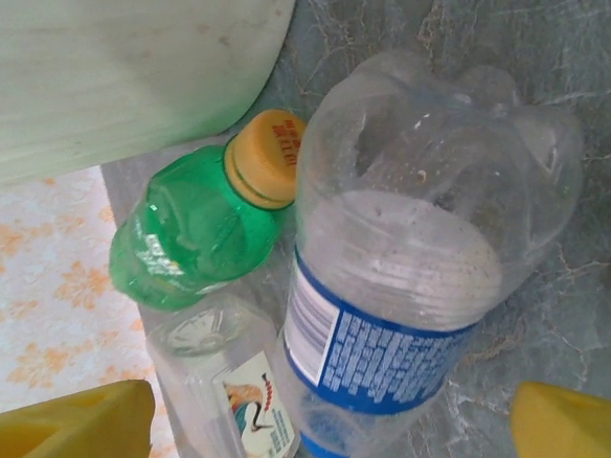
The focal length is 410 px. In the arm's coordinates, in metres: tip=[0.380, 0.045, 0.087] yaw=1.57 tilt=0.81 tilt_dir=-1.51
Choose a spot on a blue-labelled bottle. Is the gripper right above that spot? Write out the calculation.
Blue-labelled bottle: at (411, 260)
Going straight down, the gripper lands at: (375, 369)
Offset right in the picture ≈ 0.006 m
Offset up in the picture ≈ 0.034 m
Picture right, in the arm's axes = (cos(yaw), sin(yaw)) = (cos(1.57), sin(1.57)) = (0.001, 1.000)
Picture up, in the arm's axes = (-sin(yaw), cos(yaw)) = (-1.000, 0.001)
Move = offset right × picture right + offset up × picture up = 0.006 × (0.001, 1.000) + 0.034 × (-1.000, 0.001) = (-0.034, 0.006) m
Goal = tip + move = (0.380, 0.045) + (-0.034, 0.006) = (0.346, 0.051) m
Length of the move = √((-0.034)² + 0.006²) = 0.035 m
Lined up (within 0.02 m)? 0.035 ≥ 0.02, so no
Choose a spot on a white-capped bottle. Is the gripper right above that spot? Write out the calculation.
White-capped bottle: at (234, 409)
Going straight down, the gripper lands at: (375, 369)
Offset right in the picture ≈ -0.091 m
Offset up in the picture ≈ -0.096 m
Picture right, in the arm's axes = (cos(yaw), sin(yaw)) = (cos(1.57), sin(1.57)) = (0.001, 1.000)
Picture up, in the arm's axes = (-sin(yaw), cos(yaw)) = (-1.000, 0.001)
Move = offset right × picture right + offset up × picture up = -0.091 × (0.001, 1.000) + (-0.096) × (-1.000, 0.001) = (0.096, -0.091) m
Goal = tip + move = (0.380, 0.045) + (0.096, -0.091) = (0.476, -0.046) m
Length of the move = √(0.096² + (-0.091)²) = 0.132 m
Lined up (within 0.02 m)? 0.132 ≥ 0.02, so no
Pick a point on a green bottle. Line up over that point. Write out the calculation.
Green bottle: at (193, 225)
Going straight down, the gripper lands at: (375, 369)
Offset right in the picture ≈ -0.096 m
Offset up in the picture ≈ 0.007 m
Picture right, in the arm's axes = (cos(yaw), sin(yaw)) = (cos(1.57), sin(1.57)) = (0.001, 1.000)
Picture up, in the arm's axes = (-sin(yaw), cos(yaw)) = (-1.000, 0.001)
Move = offset right × picture right + offset up × picture up = -0.096 × (0.001, 1.000) + 0.007 × (-1.000, 0.001) = (-0.007, -0.096) m
Goal = tip + move = (0.380, 0.045) + (-0.007, -0.096) = (0.373, -0.051) m
Length of the move = √((-0.007)² + (-0.096)²) = 0.096 m
Lined up before the move (within 0.02 m)? 0.096 ≥ 0.02, so no
